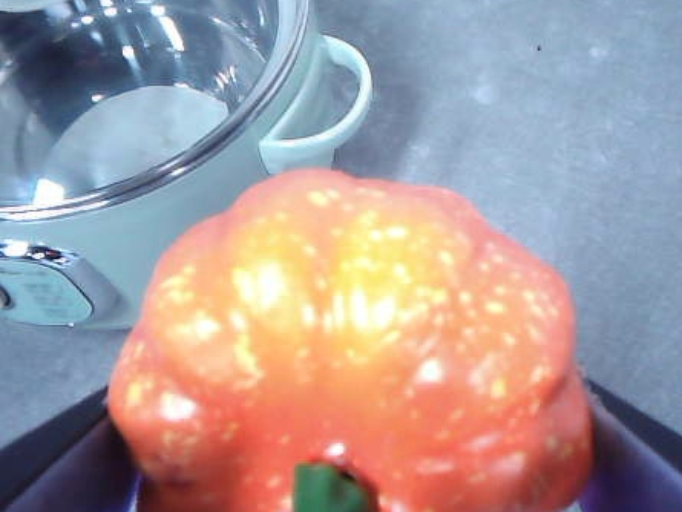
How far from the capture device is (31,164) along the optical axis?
17.18 inches

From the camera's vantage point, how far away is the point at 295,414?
0.098 m

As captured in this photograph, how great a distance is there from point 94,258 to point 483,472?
256 mm

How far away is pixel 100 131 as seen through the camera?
1.519 ft

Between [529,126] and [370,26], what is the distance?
0.146m

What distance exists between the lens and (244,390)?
0.097 meters

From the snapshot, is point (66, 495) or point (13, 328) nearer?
point (66, 495)

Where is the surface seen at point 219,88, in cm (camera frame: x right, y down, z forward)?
(-7.9, -10.9, 45.1)

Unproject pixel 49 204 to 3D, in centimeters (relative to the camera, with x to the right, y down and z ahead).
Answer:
(-12.1, -2.1, 29.0)

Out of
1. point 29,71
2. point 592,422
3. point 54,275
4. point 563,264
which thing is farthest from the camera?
point 29,71

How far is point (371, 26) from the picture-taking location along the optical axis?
52.0 centimetres

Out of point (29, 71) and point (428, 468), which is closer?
point (428, 468)

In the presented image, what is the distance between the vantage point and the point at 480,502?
0.318 feet

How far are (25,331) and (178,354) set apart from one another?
0.357 metres

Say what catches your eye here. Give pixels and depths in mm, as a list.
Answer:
- pot (20, 293): 331 mm
- orange pumpkin (359, 338): 94 mm

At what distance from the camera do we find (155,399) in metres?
0.104

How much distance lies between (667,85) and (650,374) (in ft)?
0.704

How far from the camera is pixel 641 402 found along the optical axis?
1.222 feet
